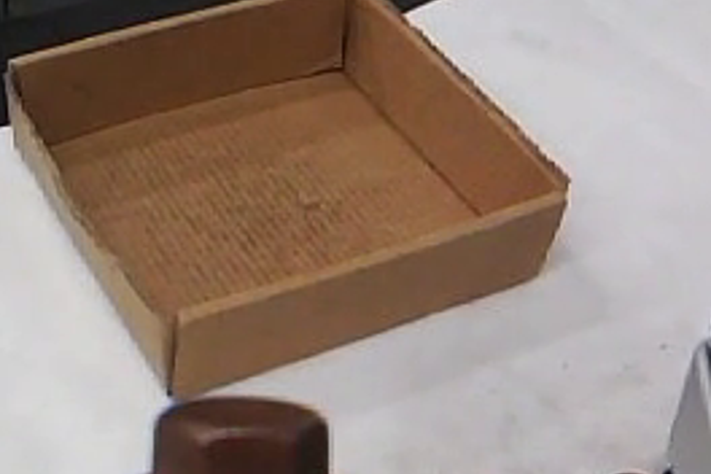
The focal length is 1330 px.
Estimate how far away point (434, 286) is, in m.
0.459
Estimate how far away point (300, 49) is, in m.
0.560
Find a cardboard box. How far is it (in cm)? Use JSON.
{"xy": [354, 302], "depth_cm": 44.3}
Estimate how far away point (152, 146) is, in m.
0.532
